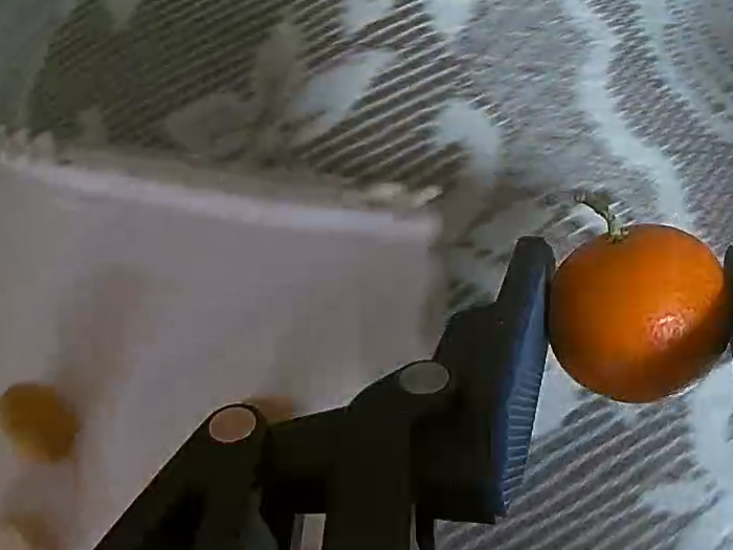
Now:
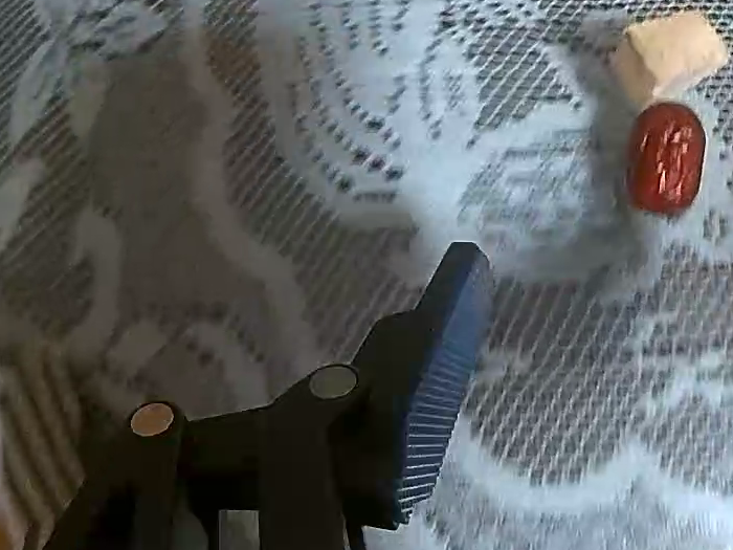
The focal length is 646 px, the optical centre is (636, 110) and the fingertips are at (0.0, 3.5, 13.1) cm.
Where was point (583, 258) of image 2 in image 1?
out of view
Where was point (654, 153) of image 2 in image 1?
out of view
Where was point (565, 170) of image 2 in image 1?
out of view
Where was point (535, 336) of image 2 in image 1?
out of view
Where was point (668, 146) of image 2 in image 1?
out of view
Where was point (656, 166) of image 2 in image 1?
out of view
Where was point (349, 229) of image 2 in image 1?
[722, 141]
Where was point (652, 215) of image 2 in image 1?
out of view
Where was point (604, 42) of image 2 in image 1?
out of view
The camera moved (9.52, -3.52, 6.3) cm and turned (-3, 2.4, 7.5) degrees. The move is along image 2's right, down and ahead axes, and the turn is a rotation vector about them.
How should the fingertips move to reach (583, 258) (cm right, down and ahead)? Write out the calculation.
In image 1: out of view, so can't triangulate
Estimated depth ≈ 16.3 cm
Right of the camera = (x - centre x) · depth / focal length = (583 - 636) · 16.3 / 646 = -1.3 cm
Down from the camera = (y - centre y) · depth / focal length = (258 - 110) · 16.3 / 646 = 3.7 cm
Offset = (right, down, depth) - fingertips = (-1.3, 3.7, 16.3) - (0.0, 3.5, 13.1) = (-1.3, 0.2, 3.2) cm
Between the fingers? no
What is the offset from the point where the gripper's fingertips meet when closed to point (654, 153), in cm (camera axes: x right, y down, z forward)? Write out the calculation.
In image 1: out of view, so can't triangulate
Estimated depth ≈ 15.5 cm
Right of the camera = (x - centre x) · depth / focal length = (654 - 636) · 15.5 / 646 = 0.4 cm
Down from the camera = (y - centre y) · depth / focal length = (153 - 110) · 15.5 / 646 = 1.0 cm
Offset = (right, down, depth) - fingertips = (0.4, 1.0, 15.5) - (0.0, 3.5, 13.1) = (0.4, -2.5, 2.4) cm
Between the fingers? no
